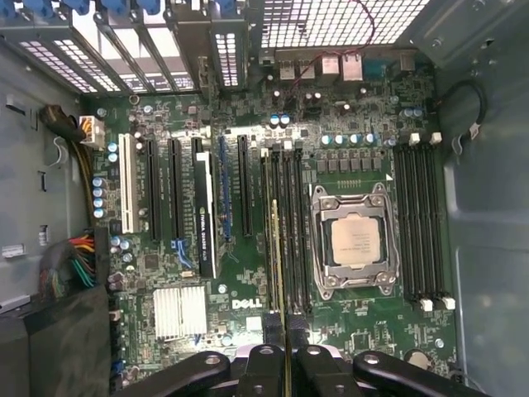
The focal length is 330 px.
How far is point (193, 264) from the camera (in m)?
0.29
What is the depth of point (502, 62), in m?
0.23
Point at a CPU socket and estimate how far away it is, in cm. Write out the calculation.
Position in the image: (353, 244)
Endpoints: (350, 195), (357, 287)
Apparent size = sqrt((357 - 350)**2 + (287 - 195)**2) = 92 px
Physical size ~ 8.2 cm
Depth = focal length * physical size / apparent size = 330 * 8.2 / 92 = 29.4 cm
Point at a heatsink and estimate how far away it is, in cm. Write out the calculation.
Position in the image: (180, 316)
Endpoints: (155, 314), (205, 311)
Apparent size = sqrt((205 - 155)**2 + (314 - 311)**2) = 50 px
Physical size ~ 4.3 cm
Depth = focal length * physical size / apparent size = 330 * 4.3 / 50 = 28.4 cm
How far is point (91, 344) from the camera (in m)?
0.23
